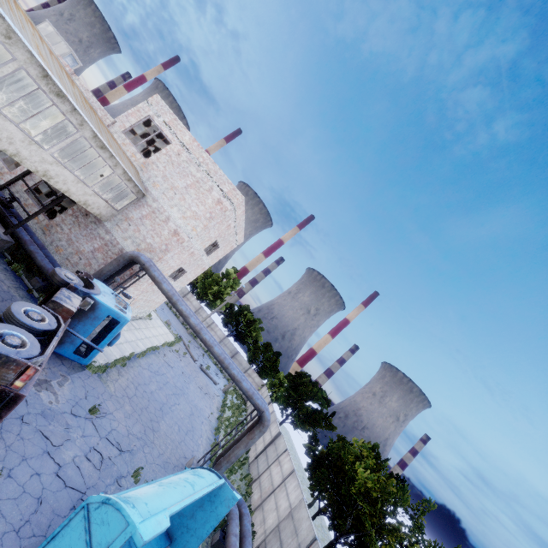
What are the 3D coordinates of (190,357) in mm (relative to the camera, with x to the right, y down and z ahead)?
(-9526, 9526, 31266)

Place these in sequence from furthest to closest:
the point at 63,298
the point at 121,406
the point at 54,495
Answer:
the point at 121,406 > the point at 63,298 > the point at 54,495

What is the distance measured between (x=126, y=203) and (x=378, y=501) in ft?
75.6

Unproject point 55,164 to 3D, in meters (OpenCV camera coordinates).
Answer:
(-9.34, -4.66, 11.70)

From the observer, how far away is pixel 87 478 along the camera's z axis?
9211 mm

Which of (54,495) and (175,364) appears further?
(175,364)

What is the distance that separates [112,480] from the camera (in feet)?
33.0

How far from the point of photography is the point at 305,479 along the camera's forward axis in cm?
3819

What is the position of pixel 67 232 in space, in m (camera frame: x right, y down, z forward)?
(-12.75, -2.56, 16.89)

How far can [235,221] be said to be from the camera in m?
21.4

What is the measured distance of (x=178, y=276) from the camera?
23641 mm

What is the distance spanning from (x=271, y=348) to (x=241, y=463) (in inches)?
955

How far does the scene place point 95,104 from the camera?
1836cm

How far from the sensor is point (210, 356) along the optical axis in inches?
1570

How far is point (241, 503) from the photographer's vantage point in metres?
14.5

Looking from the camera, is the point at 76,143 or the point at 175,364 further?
the point at 175,364

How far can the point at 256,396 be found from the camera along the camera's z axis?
14.7 m

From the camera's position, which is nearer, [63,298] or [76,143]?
[63,298]

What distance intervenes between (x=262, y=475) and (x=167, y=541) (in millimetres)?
11741

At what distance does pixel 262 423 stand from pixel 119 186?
66.7ft

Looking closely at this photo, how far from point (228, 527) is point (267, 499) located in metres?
6.03

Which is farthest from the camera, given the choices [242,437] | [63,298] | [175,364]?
[175,364]

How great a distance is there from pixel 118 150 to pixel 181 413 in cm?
1696
